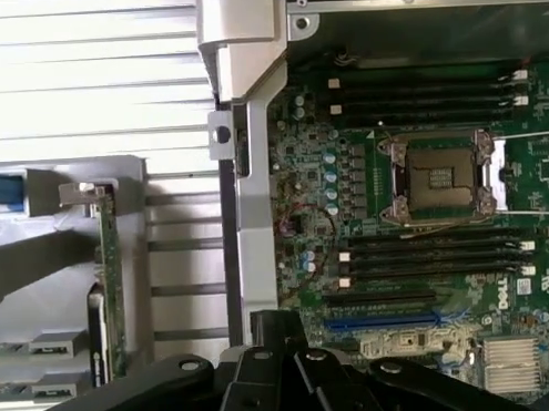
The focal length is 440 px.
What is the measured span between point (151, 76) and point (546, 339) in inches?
15.76

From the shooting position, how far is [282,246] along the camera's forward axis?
14.09 inches

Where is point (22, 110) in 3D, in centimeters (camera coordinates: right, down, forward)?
(-21.6, -8.2, 35.9)

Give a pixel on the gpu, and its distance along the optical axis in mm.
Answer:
(110,268), 300 mm

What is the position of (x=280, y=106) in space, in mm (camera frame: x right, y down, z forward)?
(4, -80, 353)

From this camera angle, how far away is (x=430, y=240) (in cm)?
36.6

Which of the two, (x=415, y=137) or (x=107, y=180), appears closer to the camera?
(x=107, y=180)

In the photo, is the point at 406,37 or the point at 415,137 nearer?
the point at 406,37

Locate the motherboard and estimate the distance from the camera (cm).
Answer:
(424,268), 36.7 cm

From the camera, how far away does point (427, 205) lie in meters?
0.364

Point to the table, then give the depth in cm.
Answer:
(59, 45), 35.8 cm

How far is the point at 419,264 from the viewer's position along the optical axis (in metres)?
0.366

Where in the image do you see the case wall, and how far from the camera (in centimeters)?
(252, 213), 21.2 centimeters

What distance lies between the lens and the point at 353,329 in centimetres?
36.5

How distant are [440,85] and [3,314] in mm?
413

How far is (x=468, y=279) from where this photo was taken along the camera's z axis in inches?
14.63

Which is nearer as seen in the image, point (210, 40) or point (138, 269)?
point (210, 40)

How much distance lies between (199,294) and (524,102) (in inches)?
12.00

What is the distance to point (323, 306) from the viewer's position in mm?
364

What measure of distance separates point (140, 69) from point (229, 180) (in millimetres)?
124

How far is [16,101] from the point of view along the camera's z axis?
0.358m

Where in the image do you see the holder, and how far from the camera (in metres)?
(37, 256), 0.293 metres
